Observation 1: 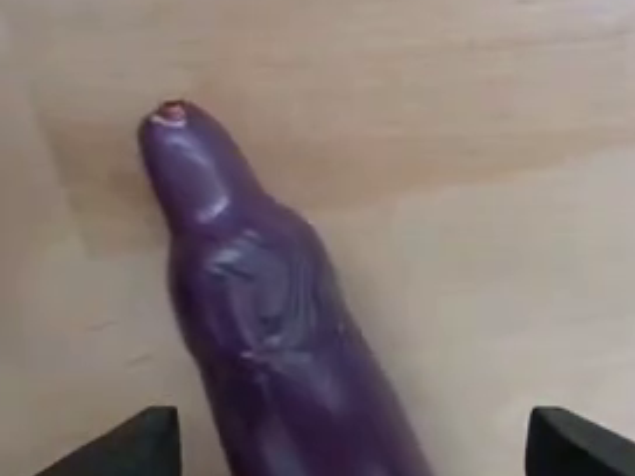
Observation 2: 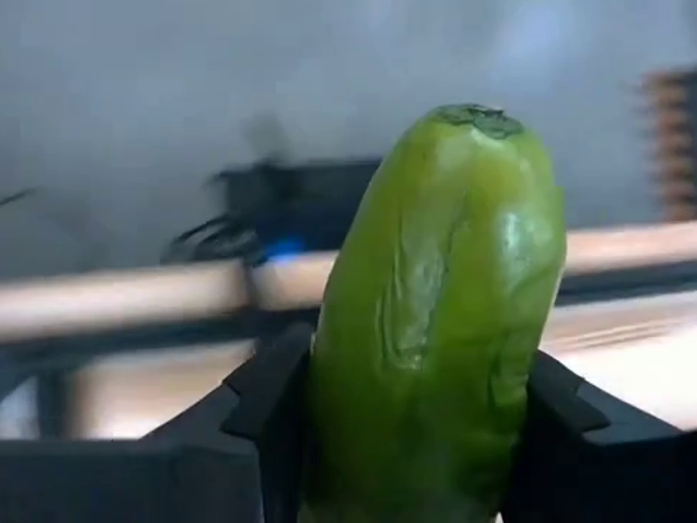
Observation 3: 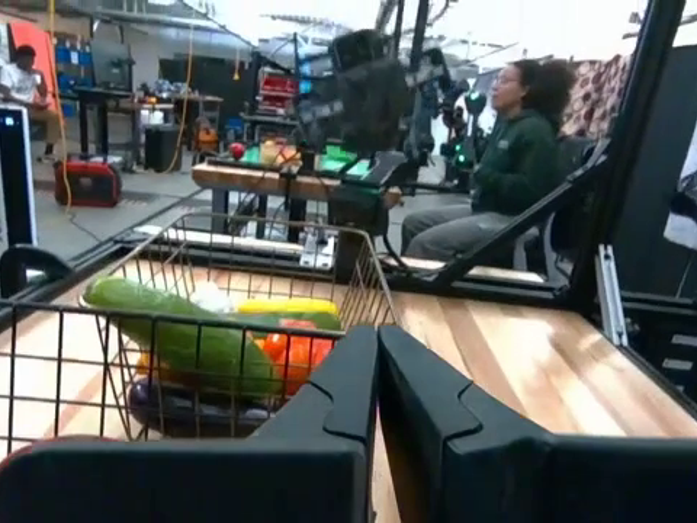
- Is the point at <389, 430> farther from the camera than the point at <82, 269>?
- nope
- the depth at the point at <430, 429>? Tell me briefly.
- Depth: 66 mm.
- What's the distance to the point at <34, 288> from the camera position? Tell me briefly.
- 547 mm, roughly.
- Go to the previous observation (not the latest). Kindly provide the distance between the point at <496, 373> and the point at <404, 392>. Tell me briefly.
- Roughly 15 mm.
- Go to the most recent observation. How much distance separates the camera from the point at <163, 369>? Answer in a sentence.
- I'd estimate 294 mm.
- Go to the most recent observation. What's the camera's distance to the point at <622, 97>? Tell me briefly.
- Around 652 mm.
